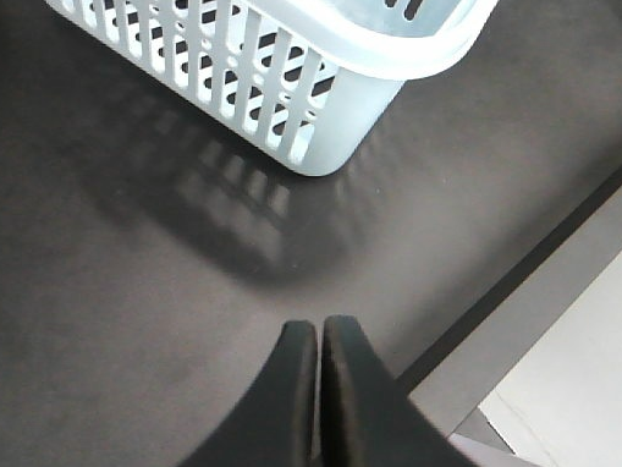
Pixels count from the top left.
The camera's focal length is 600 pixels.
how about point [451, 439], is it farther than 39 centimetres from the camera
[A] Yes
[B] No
[B]
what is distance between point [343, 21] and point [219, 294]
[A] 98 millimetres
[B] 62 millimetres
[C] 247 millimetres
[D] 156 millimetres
[D]
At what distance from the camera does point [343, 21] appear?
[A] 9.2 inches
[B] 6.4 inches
[A]
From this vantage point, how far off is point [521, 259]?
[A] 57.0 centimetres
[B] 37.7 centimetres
[B]
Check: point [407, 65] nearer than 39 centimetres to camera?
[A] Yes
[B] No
[A]
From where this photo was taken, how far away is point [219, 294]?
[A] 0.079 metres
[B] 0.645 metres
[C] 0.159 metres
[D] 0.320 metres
[D]
